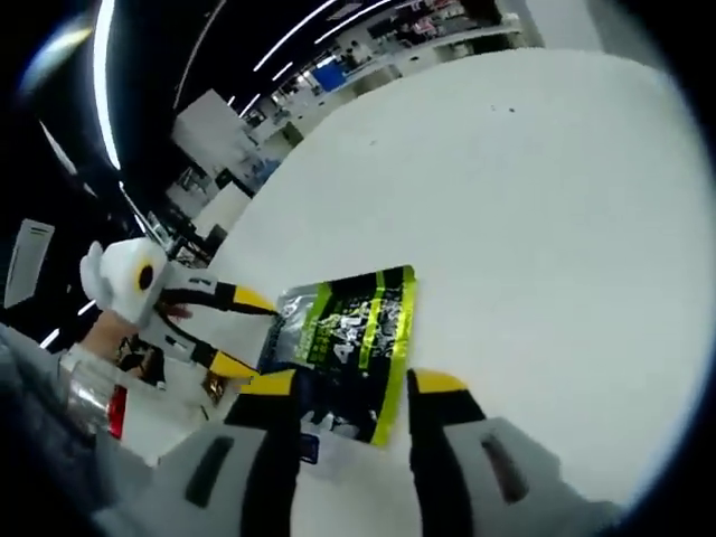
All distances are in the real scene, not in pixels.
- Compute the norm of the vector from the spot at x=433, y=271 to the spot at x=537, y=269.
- About 0.070 m.
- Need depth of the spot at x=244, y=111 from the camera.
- About 3.883 m.
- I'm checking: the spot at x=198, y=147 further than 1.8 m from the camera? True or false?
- True.
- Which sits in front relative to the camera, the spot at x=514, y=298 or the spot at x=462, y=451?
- The spot at x=462, y=451.
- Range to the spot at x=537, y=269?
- About 0.107 m.
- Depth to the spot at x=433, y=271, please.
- About 0.153 m.
